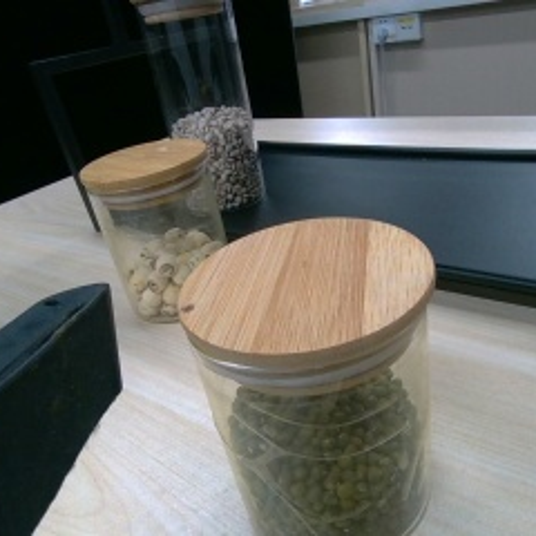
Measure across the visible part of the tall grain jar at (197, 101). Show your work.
Actual size ≈ 6.5 cm
Edge pixels: (162, 111), (244, 89)
Apparent size = √((244 - 162)² + (111 - 89)²) = 85 px
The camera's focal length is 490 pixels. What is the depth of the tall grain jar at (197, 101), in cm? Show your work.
Depth = focal length × actual size / apparent size = 490 × 6.5 / 85 = 37.5 cm
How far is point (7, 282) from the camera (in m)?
0.358
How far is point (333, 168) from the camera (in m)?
0.478
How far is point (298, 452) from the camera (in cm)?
13.1
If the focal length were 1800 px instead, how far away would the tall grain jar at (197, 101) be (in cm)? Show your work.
Depth = focal length × actual size / apparent size = 1800 × 6.5 / 85 = 137.6 cm
